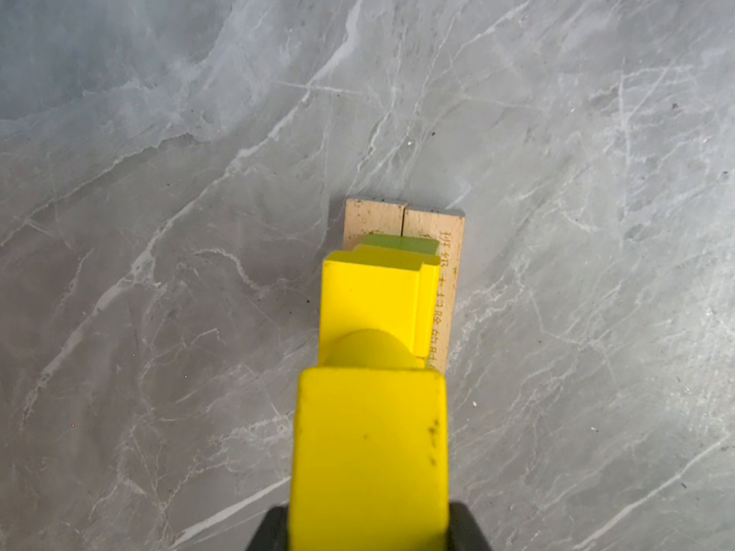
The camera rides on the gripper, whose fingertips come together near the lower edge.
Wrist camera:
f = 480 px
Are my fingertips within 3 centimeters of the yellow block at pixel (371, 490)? Yes.
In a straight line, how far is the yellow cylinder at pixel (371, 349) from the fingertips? It measures 4.5 centimeters.
